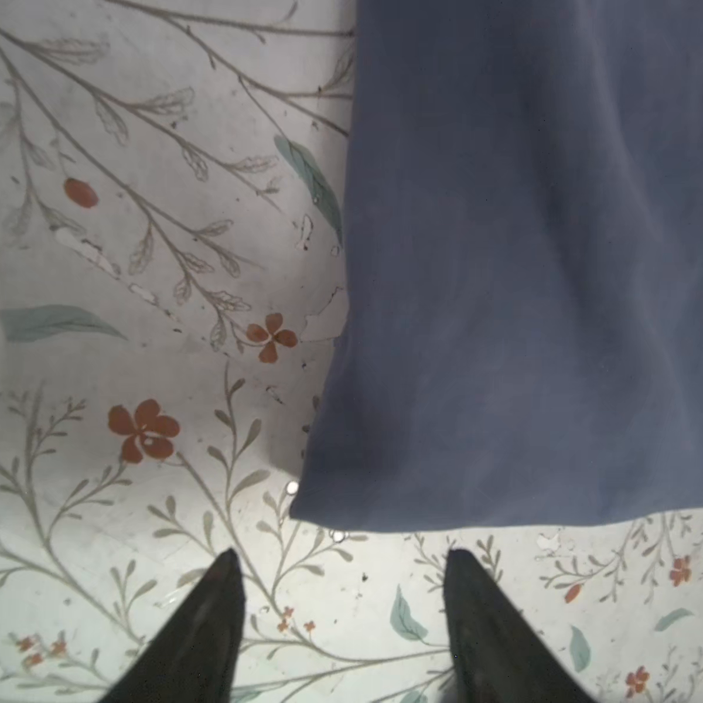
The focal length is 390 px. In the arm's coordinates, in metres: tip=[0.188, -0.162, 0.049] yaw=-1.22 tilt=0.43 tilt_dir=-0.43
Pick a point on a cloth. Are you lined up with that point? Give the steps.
Cloth: pixel (610, 274)
Going straight down, the gripper lands at: (309, 488)
Offset right in the image ≈ 0.093 m
Offset up in the image ≈ 0.067 m
Image right, in the arm's axes = (cos(yaw), sin(yaw)) = (cos(-1.22), sin(-1.22)) = (0.344, -0.939)
Image up, in the arm's axes = (-sin(yaw), cos(yaw)) = (0.939, 0.344)
Move = offset right × image right + offset up × image up = 0.093 × (0.344, -0.939) + 0.067 × (0.939, 0.344) = (0.095, -0.064) m
Goal = tip + move = (0.188, -0.162) + (0.095, -0.064) = (0.283, -0.226) m
Length of the move = √(0.095² + (-0.064)²) = 0.115 m
Lined up (within 0.02 m)? 0.115 ≥ 0.02, so no
